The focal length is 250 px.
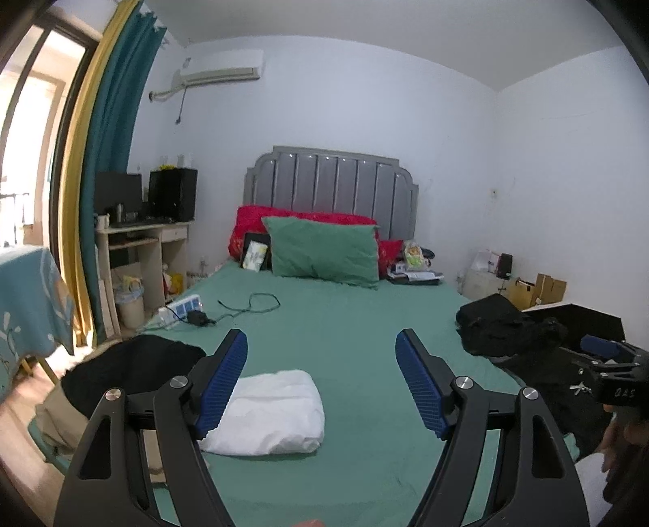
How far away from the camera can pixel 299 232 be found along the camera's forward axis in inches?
55.44

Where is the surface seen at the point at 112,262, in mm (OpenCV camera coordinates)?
(-1517, -19, 1334)

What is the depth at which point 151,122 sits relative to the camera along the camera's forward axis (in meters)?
1.595

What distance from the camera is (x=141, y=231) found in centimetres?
146.2

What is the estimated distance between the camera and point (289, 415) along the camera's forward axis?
0.371 m

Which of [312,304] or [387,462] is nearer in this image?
[387,462]

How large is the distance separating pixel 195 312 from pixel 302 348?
377 millimetres

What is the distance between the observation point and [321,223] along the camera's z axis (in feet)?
4.709

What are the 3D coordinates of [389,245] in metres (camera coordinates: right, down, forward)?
(0.430, -0.129, 1.559)

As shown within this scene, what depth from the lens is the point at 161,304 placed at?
159.5 cm

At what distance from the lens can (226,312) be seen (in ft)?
2.842

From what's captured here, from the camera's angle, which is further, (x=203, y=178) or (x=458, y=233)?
(x=458, y=233)

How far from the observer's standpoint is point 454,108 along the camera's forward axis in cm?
185.4

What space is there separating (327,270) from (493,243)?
6.382 ft

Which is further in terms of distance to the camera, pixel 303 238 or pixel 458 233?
pixel 458 233

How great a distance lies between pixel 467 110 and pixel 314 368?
2.685 m

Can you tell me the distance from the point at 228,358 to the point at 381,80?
8.137ft

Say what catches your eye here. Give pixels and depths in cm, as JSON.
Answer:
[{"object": "black garment", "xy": [130, 369], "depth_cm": 34.9}, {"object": "green bed sheet", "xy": [357, 324], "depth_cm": 89.0}, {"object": "folded white garment", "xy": [267, 413], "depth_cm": 37.1}]
